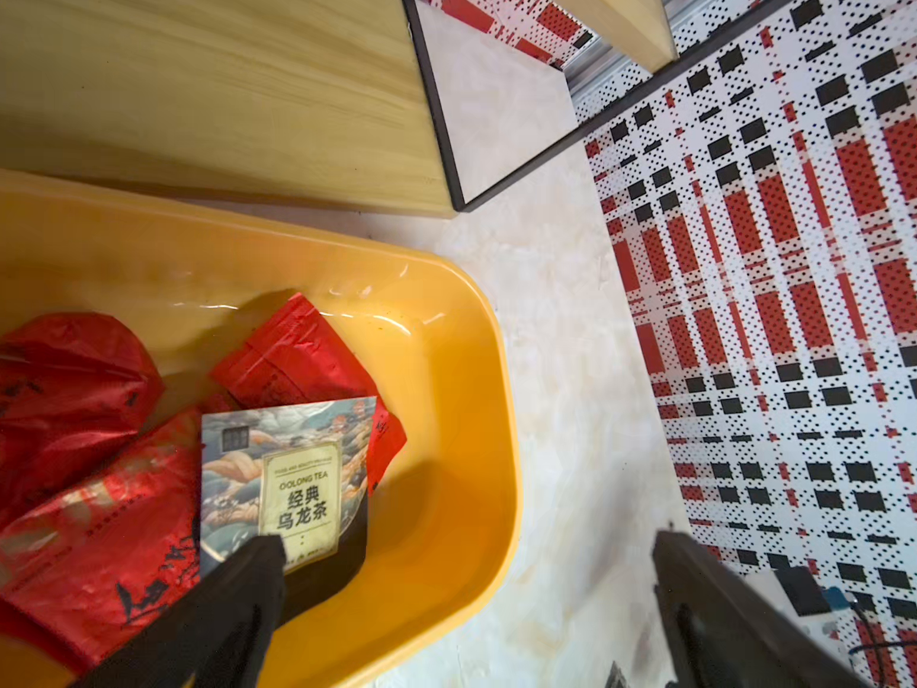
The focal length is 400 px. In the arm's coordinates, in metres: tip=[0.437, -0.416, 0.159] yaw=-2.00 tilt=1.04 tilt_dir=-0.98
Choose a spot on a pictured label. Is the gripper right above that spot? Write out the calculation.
Pictured label: pixel (292, 486)
Spot straight below the gripper: (292, 524)
Error right in the picture ≈ -0.003 m
Error up in the picture ≈ 0.014 m
Picture right, in the arm's axes = (cos(yaw), sin(yaw)) = (cos(-2.00), sin(-2.00)) = (-0.416, -0.909)
Picture up, in the arm's axes = (-sin(yaw), cos(yaw)) = (0.909, -0.416)
Move = error right * picture right + error up * picture up = -0.003 * (-0.416, -0.909) + 0.014 * (0.909, -0.416) = (0.014, -0.003) m
Target = tip + move = (0.437, -0.416) + (0.014, -0.003) = (0.451, -0.419) m
Length of the move = sqrt(0.014^2 + (-0.003)^2) = 0.014 m
Lined up (within 0.02 m)? 0.014 < 0.02, so yes
